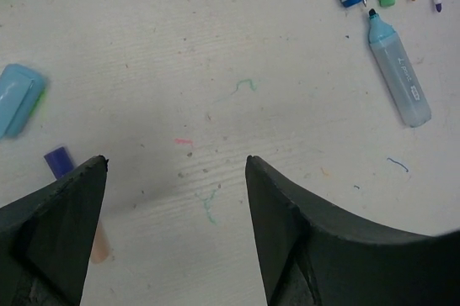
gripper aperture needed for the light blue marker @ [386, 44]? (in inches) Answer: 0.9 inches or so.
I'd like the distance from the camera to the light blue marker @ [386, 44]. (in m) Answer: I'd say 0.257 meters.
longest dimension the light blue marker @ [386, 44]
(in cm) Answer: It comes to about 10.2 centimeters.
